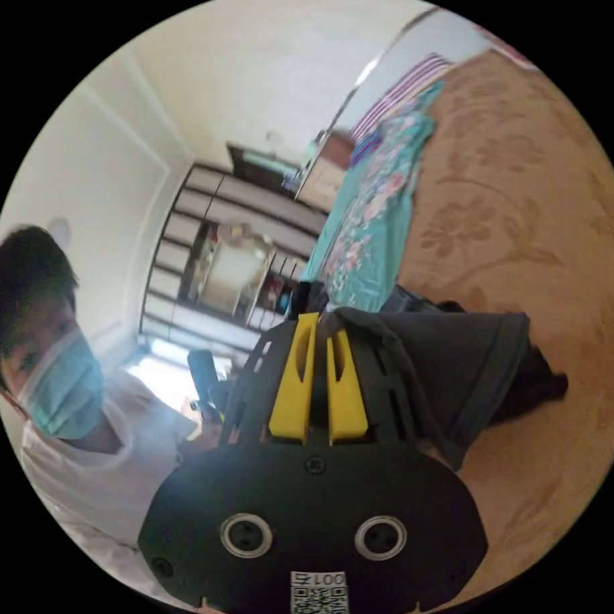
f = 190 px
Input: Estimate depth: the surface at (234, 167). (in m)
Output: 3.09 metres
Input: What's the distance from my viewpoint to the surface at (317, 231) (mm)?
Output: 3786 millimetres
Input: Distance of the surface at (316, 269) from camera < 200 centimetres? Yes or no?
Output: yes
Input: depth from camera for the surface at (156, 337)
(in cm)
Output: 361 centimetres
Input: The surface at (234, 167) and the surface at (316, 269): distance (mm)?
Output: 3490 millimetres
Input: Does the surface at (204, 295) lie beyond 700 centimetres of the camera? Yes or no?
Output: no
